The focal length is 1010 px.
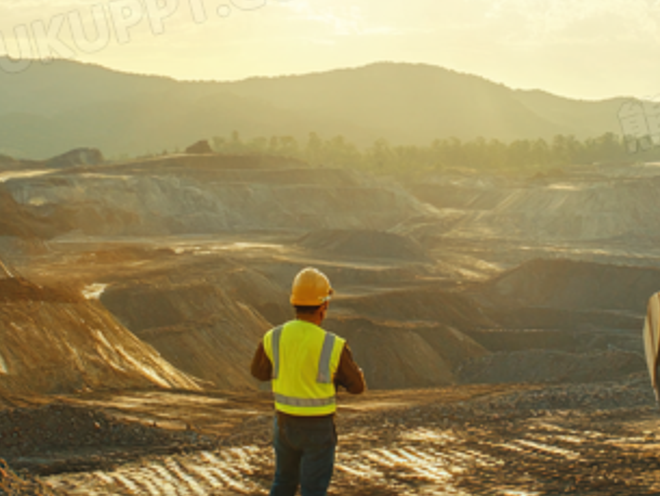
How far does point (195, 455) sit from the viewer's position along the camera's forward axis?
12.1 m

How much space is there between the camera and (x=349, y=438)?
42.0 ft

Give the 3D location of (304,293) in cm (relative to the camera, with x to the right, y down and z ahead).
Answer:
(-14, 26, 593)

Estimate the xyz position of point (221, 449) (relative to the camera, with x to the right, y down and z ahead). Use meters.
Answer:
(-1.26, 2.40, 12.44)

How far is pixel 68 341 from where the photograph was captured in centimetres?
1997

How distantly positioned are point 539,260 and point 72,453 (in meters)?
27.0

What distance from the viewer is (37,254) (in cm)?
3906

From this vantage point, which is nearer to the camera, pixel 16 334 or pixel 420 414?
pixel 420 414

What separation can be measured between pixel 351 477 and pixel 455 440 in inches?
82.4

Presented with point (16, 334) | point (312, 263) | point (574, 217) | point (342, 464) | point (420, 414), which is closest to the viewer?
point (342, 464)

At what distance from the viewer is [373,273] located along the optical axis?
39953 millimetres

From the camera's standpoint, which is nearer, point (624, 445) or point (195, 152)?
point (624, 445)

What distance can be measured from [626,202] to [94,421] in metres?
52.7

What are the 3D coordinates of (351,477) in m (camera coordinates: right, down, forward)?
(0.24, 2.39, 10.69)

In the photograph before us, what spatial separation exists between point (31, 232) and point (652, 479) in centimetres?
4111

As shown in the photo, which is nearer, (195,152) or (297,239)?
(297,239)

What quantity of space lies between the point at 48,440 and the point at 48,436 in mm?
130

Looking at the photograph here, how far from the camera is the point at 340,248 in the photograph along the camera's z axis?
156ft

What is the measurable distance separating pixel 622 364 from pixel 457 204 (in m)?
52.3

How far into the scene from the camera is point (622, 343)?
92.1 ft

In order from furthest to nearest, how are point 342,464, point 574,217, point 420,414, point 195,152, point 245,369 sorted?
point 195,152 → point 574,217 → point 245,369 → point 420,414 → point 342,464

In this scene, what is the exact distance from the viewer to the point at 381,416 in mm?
14758

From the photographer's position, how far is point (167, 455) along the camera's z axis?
1221 centimetres
